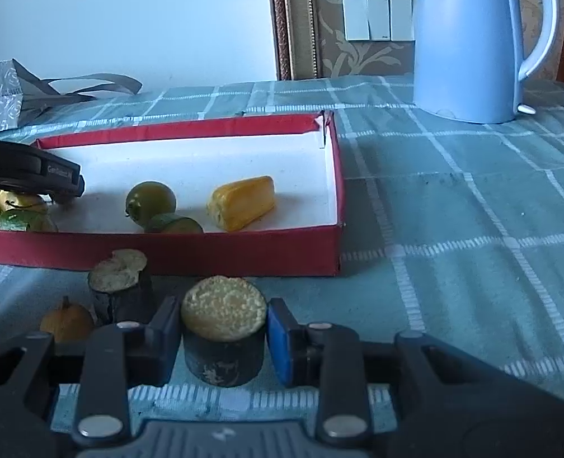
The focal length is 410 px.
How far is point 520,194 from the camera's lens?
310 millimetres

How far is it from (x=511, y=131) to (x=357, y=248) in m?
0.31

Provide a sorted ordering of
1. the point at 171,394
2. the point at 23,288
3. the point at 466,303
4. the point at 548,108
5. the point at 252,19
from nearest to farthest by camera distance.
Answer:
the point at 171,394
the point at 466,303
the point at 23,288
the point at 548,108
the point at 252,19

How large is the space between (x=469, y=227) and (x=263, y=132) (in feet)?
0.68

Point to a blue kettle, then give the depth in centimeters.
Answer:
(470, 28), 42.0 centimeters

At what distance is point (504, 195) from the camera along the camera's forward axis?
311 mm

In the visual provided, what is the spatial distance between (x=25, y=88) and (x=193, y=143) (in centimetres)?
38.6

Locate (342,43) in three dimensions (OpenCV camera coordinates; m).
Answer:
(0.118, -0.334, 0.707)

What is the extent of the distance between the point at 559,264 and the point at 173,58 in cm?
74.1

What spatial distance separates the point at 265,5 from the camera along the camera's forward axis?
0.69 meters

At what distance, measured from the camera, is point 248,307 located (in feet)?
0.42

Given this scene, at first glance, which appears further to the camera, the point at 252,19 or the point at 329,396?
the point at 252,19

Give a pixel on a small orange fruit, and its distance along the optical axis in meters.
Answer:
[68,319], 0.185 meters

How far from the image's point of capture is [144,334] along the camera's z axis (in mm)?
95

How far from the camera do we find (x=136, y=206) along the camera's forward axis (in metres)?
0.27

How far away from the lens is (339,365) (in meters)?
0.08

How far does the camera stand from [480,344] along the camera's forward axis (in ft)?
0.62

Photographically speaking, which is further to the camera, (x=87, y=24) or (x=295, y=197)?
(x=87, y=24)

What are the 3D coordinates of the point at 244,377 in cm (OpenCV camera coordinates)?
(-1.1, 4.9, 13.2)
